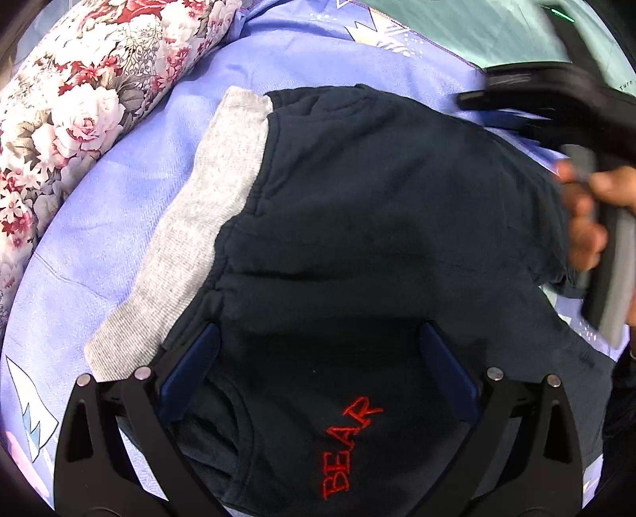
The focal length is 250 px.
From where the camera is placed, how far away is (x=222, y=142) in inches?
5.23

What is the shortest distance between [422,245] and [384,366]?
0.07 meters

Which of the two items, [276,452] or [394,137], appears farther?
[394,137]

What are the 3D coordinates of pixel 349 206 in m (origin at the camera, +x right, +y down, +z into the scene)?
(0.018, -0.026, 0.128)

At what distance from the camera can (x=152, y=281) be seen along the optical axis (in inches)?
4.20

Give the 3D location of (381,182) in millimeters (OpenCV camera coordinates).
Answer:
(37, -42, 134)

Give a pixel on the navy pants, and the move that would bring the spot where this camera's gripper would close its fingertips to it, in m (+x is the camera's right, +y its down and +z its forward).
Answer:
[377,222], offset (0.032, -0.052, -0.002)

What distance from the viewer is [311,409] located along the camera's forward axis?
0.323 ft

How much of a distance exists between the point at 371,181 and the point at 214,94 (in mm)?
185

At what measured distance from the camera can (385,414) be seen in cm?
9.7

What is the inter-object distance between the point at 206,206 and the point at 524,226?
0.22 m

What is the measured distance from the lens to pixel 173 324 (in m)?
0.10

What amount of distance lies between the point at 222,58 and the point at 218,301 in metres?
0.31

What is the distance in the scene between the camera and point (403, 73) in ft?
0.66

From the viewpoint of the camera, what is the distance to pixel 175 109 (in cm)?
17.3

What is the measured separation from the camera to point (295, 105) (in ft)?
0.49

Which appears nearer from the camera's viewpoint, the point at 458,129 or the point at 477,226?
the point at 477,226

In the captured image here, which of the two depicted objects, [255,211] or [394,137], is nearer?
[255,211]
